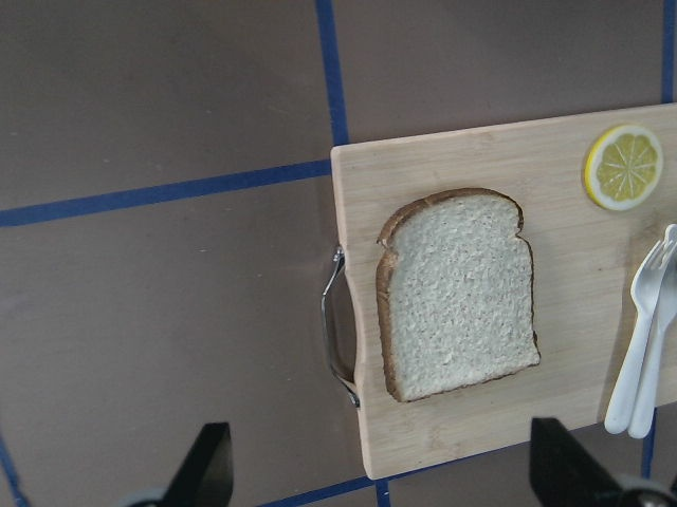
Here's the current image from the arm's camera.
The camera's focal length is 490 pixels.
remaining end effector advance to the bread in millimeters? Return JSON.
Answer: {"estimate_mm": 158}
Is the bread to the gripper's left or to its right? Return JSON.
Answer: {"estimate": "right"}
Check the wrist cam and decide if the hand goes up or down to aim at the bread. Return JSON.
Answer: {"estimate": "up"}
